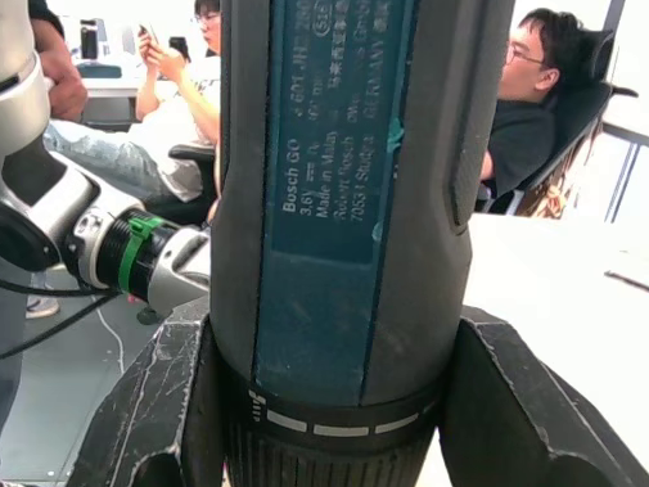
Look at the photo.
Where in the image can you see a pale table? [572, 334]
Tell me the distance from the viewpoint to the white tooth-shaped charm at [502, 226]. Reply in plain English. I don't see the white tooth-shaped charm anywhere in the frame.
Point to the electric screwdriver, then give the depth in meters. [354, 204], 0.062 metres
